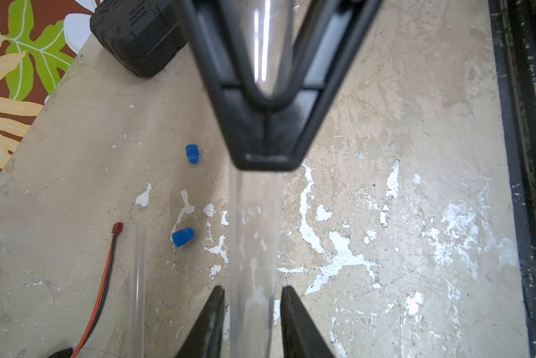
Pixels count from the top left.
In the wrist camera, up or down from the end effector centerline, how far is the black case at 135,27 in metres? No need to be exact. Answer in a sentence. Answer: Go 0.14m up.
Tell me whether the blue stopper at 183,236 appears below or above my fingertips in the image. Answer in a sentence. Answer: The blue stopper at 183,236 appears above the fingertips in the image.
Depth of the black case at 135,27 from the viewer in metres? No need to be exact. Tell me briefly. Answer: About 0.30m.
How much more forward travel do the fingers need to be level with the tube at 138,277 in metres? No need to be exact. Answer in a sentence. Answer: It's 0.10m.
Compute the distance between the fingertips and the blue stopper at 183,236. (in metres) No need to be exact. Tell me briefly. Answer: About 0.15m from the blue stopper at 183,236.
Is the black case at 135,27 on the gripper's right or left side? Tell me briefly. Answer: Left!
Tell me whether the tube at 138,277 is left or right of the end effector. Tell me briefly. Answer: Left, as far as I can tell.
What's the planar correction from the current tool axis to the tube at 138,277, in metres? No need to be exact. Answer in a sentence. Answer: Shift 0.13m left and 0.11m down.
